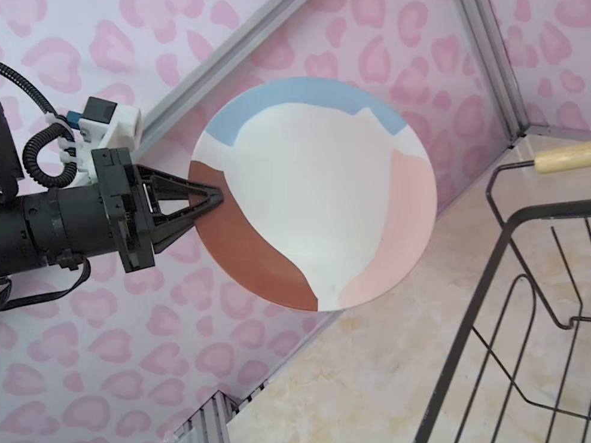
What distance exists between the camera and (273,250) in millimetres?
389

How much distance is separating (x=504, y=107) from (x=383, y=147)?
42.2cm

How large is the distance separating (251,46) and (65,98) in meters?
0.249

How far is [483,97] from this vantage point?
0.739 m

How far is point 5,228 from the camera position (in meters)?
0.319

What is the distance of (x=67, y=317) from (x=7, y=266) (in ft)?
1.141

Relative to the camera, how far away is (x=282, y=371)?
26.11 inches

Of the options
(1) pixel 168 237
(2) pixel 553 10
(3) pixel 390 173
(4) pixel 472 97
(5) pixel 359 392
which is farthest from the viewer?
(4) pixel 472 97

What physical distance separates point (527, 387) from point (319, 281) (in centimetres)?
24.9

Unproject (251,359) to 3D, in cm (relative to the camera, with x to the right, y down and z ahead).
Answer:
(-8.1, 24.8, 74.7)

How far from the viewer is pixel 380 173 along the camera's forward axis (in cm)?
43.2

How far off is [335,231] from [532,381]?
25.8 cm

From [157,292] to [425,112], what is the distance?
1.761 feet

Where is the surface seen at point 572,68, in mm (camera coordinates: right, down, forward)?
(410, -209, 594)

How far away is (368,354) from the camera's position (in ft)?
1.860

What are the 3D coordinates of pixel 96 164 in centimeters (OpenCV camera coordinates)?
(-15.4, -3.9, 33.4)

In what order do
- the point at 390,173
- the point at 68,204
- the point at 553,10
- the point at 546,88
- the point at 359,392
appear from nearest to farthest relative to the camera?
the point at 68,204 < the point at 390,173 < the point at 359,392 < the point at 553,10 < the point at 546,88

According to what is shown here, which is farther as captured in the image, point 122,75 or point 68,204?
point 122,75

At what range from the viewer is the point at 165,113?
578mm

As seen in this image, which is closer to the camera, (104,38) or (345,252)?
(345,252)

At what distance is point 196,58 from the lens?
596 millimetres

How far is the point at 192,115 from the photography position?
612 millimetres

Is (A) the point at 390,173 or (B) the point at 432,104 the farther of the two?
(B) the point at 432,104
